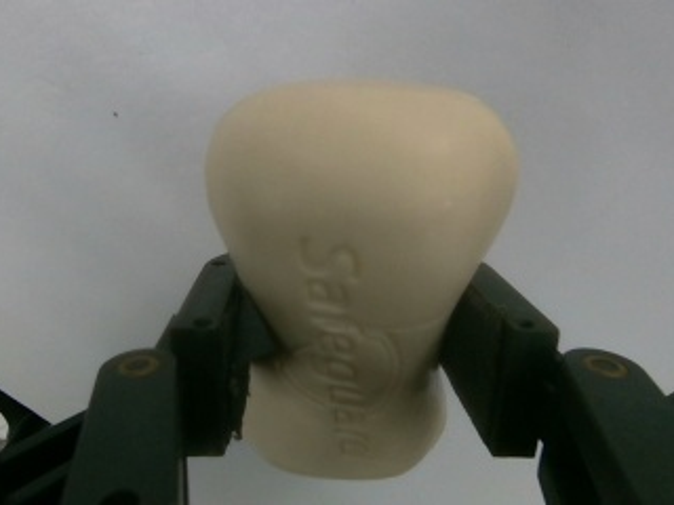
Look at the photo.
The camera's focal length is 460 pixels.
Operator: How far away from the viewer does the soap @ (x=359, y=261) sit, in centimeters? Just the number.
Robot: 7.6
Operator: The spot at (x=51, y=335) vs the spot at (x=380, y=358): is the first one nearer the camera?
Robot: nope
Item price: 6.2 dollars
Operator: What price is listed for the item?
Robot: The listed price is 6.2 dollars.
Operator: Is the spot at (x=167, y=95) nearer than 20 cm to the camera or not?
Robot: yep
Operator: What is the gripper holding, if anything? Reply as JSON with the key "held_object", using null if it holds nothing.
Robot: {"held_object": "bar of soap"}
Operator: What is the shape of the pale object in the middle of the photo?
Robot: It has a rounded, curvy shape that narrows at a waist, with one end wider than the other.
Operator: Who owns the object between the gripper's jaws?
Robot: Can't tell from the photo.
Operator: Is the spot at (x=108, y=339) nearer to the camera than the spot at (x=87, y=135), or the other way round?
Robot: spot at (x=87, y=135)
